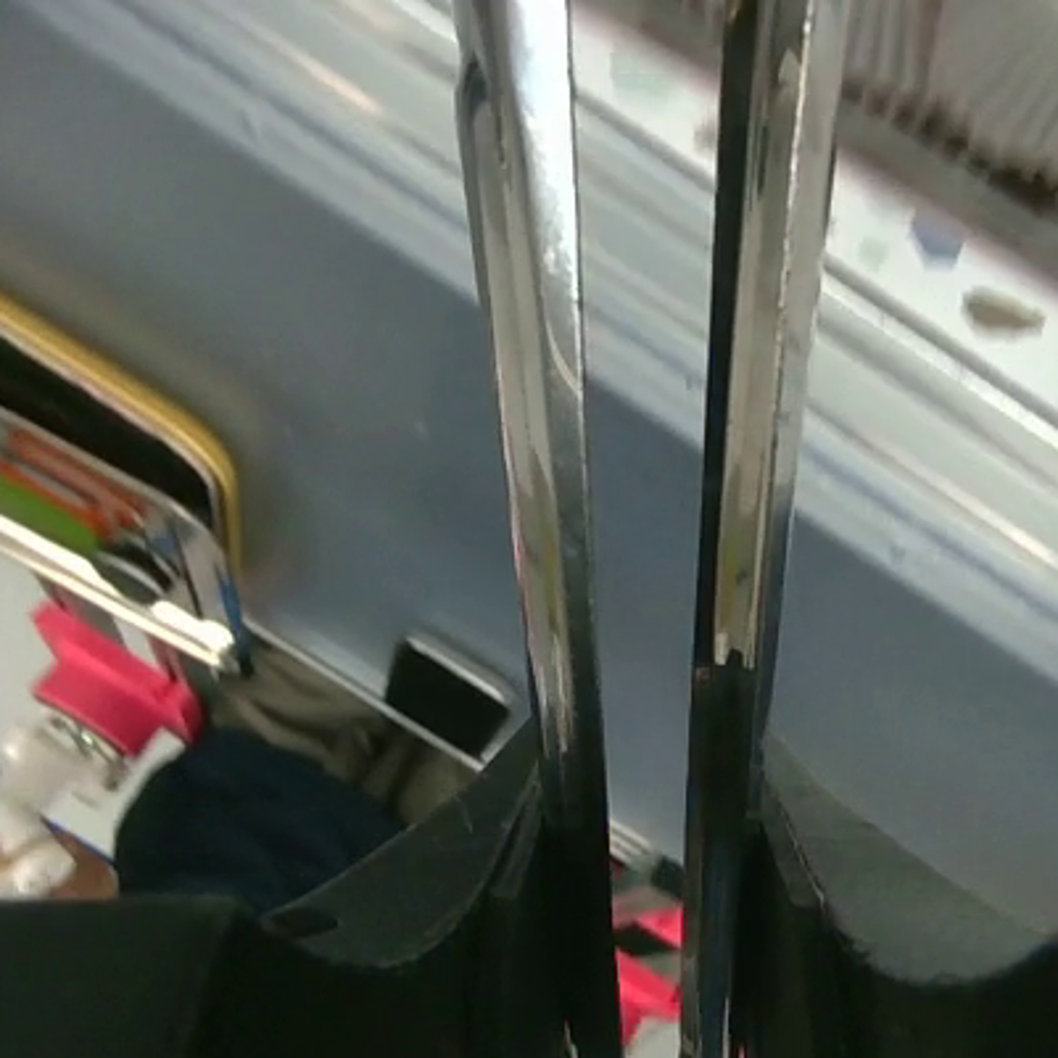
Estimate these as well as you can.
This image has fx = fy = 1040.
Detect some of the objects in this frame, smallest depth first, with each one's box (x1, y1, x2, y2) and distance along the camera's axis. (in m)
- pink plastic object: [32, 604, 201, 757], 0.900 m
- dark blue cloth: [113, 728, 401, 913], 0.908 m

